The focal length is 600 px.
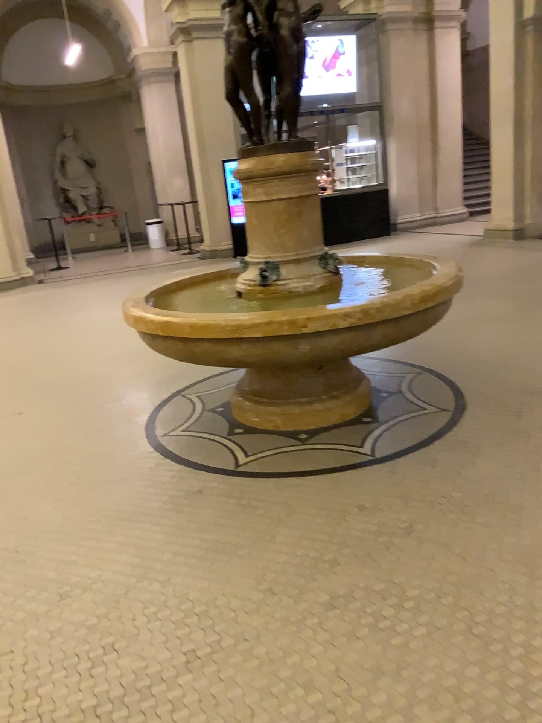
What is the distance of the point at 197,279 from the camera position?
166 inches

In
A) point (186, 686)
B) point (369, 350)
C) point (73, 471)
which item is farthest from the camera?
point (73, 471)

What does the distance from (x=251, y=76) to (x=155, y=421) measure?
2058 millimetres

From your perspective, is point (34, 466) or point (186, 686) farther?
point (34, 466)

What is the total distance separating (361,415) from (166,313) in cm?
123

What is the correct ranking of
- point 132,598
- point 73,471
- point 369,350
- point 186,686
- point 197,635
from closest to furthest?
point 186,686 → point 197,635 → point 132,598 → point 369,350 → point 73,471

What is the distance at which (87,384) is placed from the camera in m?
4.61

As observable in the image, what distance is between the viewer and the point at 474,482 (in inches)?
104

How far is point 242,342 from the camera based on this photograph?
2.73 metres

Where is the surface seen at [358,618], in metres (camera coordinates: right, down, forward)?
(0.28, 0.85, 1.91)

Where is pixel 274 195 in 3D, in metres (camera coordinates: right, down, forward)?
(0.02, -0.86, 3.25)

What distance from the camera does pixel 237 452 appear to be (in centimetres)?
318

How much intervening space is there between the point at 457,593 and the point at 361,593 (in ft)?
1.03

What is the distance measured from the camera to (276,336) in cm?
268

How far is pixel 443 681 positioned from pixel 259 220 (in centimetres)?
242

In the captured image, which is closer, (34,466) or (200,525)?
(200,525)

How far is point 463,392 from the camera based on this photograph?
363 cm

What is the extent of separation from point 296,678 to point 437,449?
1.54 m

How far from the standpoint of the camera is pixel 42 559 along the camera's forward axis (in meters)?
2.43

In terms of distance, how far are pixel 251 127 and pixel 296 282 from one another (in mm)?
898

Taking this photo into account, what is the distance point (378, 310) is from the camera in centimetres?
276

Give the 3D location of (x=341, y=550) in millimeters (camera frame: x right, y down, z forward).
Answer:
(272, 747, 2270)

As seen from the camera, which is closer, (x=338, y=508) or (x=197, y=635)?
(x=197, y=635)
